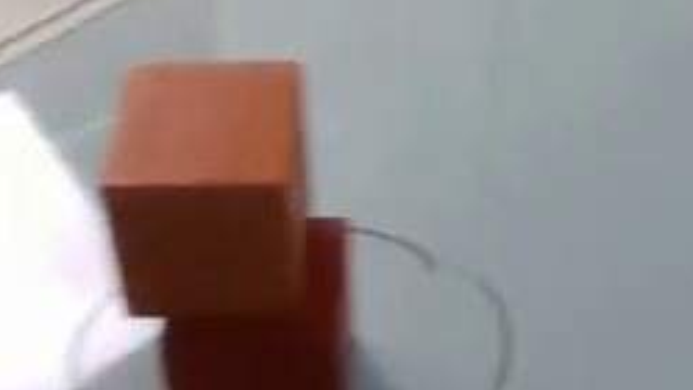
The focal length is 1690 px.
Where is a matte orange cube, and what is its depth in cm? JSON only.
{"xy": [207, 162], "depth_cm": 43.7}
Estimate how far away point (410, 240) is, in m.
0.564
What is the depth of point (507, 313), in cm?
54.1
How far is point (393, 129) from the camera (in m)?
0.603
